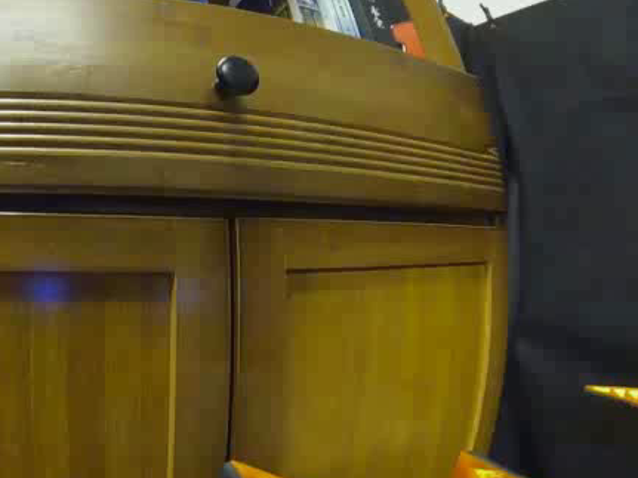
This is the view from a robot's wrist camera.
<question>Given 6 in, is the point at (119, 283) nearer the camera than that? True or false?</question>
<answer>false</answer>
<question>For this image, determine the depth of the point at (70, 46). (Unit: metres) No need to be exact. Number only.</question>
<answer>0.22</answer>
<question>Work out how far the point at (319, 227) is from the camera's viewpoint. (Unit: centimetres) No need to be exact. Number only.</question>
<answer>30</answer>
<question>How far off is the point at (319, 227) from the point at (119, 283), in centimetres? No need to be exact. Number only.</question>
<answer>13</answer>
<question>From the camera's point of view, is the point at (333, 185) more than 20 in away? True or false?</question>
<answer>false</answer>
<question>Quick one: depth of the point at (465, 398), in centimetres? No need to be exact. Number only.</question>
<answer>40</answer>
